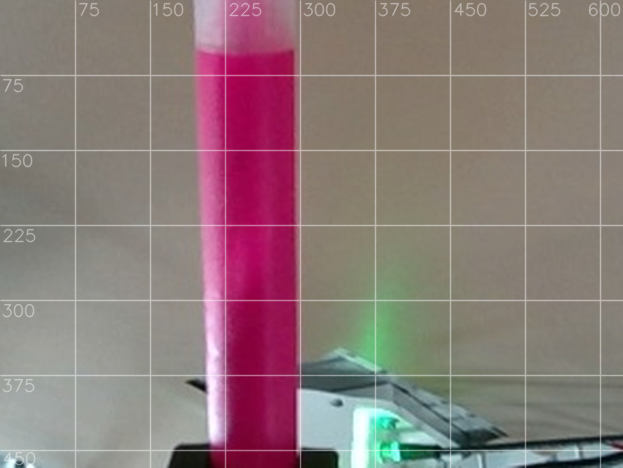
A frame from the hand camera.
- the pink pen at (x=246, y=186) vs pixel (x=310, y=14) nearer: pink pen at (x=246, y=186)
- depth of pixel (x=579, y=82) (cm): 34.8
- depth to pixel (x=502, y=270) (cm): 50.6
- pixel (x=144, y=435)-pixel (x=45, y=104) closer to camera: pixel (x=45, y=104)
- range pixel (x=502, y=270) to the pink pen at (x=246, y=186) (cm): 39.9
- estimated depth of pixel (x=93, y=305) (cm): 65.7
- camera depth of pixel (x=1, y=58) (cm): 39.1
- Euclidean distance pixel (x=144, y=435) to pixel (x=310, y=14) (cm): 77.3
